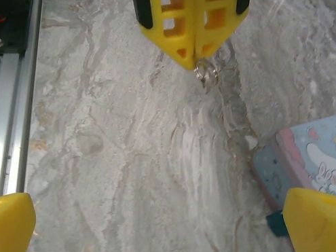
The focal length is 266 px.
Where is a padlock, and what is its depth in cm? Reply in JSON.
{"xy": [275, 222], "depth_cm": 29.9}
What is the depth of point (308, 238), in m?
0.081
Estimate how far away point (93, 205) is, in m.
0.293
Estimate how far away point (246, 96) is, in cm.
41.7
